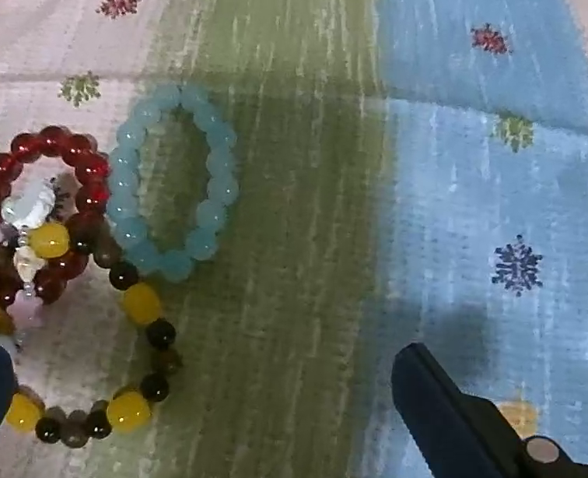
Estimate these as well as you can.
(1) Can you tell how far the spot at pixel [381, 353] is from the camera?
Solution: The depth is 15.8 cm.
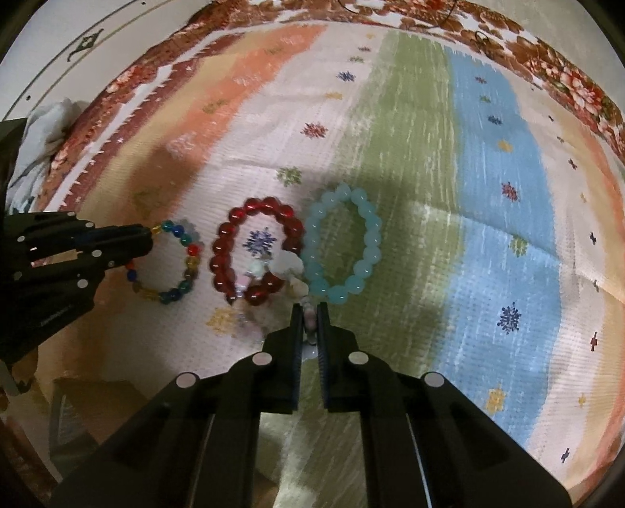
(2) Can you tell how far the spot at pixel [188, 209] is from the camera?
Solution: The depth is 18.1 cm.
